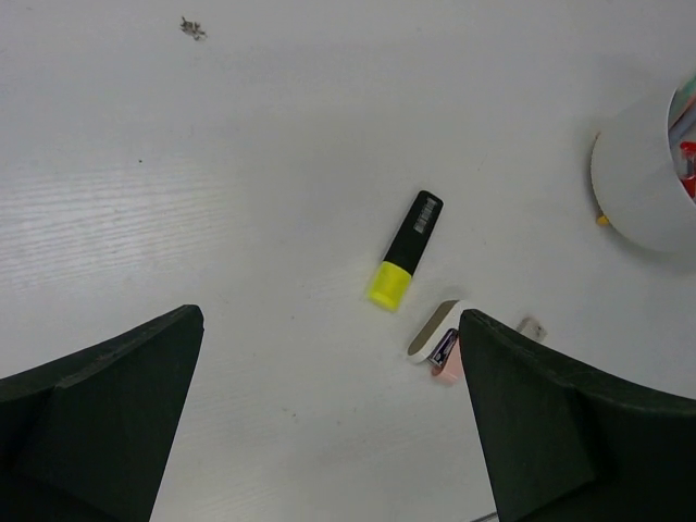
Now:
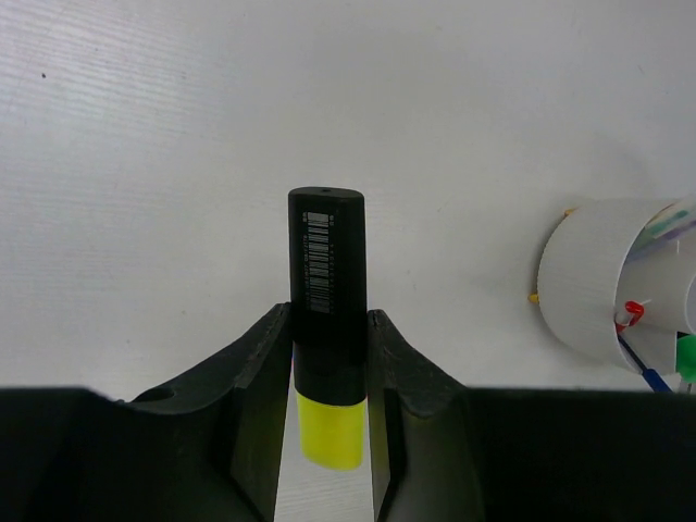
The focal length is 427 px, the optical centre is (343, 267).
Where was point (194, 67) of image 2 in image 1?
[243, 121]
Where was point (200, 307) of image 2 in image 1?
[306, 309]
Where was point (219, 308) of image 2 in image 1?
[321, 306]
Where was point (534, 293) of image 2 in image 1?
[600, 215]
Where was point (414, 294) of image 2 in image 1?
[487, 247]
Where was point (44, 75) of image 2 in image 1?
[140, 162]
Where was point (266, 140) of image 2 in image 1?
[315, 157]
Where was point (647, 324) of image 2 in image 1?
out of view
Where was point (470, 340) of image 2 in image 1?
[559, 277]
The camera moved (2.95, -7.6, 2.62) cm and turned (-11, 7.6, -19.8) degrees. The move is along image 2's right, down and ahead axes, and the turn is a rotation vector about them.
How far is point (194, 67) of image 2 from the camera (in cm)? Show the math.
In image 1: (243, 121)
Lens distortion: small
With the camera's turn undone = (243, 121) rotated by (11, -7.6, 19.8) degrees = (248, -25)
Parallax in y = -25 - 67 = -92 px
Pixels from centre = -25 - 267 = -292 px
Depth = (focal length * move down - pixels from centre * move ahead) / parallax = (427 * (-7.6) - (-292) * 2.62) / (-92) = (-3245.2 - (-765.04)) / (-92) = -2480.16 / (-92) = 27.0 cm
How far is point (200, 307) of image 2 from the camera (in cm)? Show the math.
In image 1: (306, 309)
Lens distortion: small
With the camera's turn undone = (306, 309) rotated by (11, -7.6, 19.8) degrees = (251, 203)
Parallax in y = 203 - 307 = -104 px
Pixels from centre = 203 - 267 = -64 px
Depth = (focal length * move down - pixels from centre * move ahead) / parallax = (427 * (-7.6) - (-64) * 2.62) / (-104) = (-3245.2 - (-167.68)) / (-104) = -3077.52 / (-104) = 29.6 cm
